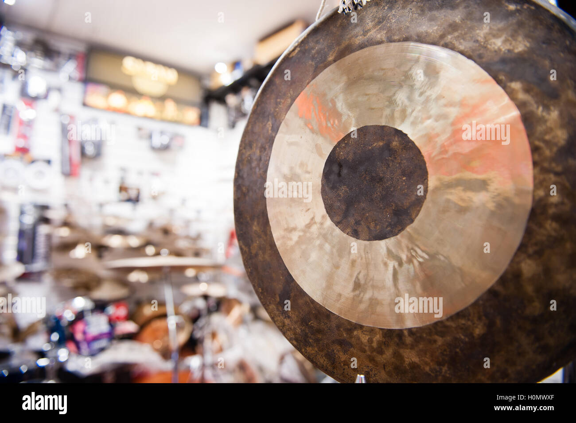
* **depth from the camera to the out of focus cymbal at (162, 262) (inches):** 58
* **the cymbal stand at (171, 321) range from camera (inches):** 60
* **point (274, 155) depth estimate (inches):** 25
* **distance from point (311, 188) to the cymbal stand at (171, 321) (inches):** 44
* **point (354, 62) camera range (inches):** 23
